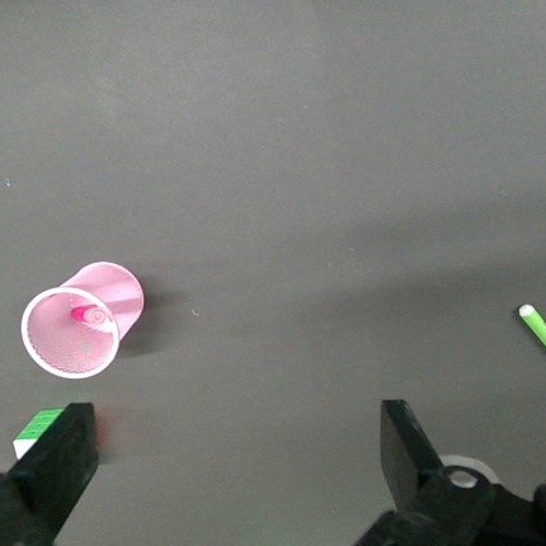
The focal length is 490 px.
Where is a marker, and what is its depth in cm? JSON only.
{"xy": [527, 311], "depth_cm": 51.4}
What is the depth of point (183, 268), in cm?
52.9
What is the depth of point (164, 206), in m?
0.51
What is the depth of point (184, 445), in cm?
58.2
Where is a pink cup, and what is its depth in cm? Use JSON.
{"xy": [76, 323], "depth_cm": 52.3}
